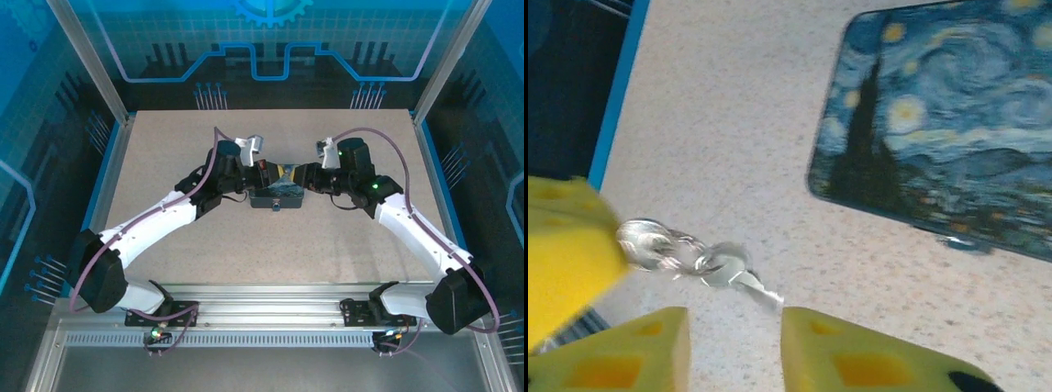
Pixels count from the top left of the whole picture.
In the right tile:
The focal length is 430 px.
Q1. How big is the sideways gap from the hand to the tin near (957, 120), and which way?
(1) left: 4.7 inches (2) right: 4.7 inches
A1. 2

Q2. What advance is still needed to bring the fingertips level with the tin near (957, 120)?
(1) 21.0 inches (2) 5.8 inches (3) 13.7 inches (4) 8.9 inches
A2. 2

